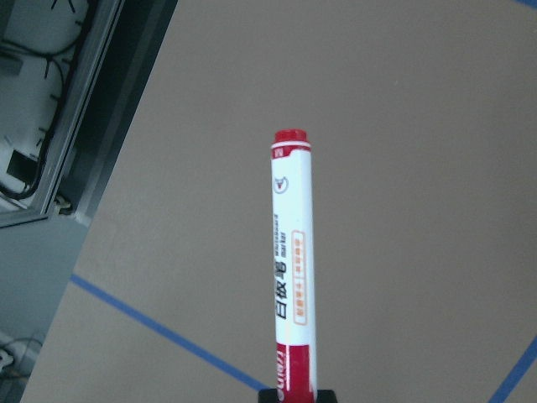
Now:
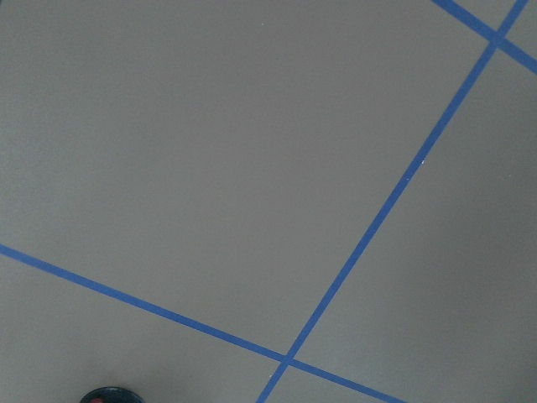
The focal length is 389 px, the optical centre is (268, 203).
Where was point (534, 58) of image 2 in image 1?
out of view
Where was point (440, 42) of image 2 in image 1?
out of view
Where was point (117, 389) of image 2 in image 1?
out of view
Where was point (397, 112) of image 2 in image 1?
out of view
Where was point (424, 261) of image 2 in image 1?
out of view
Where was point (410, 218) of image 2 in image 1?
out of view
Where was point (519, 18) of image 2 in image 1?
out of view
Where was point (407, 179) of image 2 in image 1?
out of view
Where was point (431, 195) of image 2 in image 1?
out of view
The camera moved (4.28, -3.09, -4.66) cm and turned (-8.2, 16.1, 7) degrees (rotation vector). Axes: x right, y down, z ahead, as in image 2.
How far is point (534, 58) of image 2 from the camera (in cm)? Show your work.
Match in image 1: out of view, so can't triangulate
Depth by eye: about 36.5 cm
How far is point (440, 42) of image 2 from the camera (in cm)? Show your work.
Match in image 1: out of view, so can't triangulate
Depth by eye: about 35.5 cm
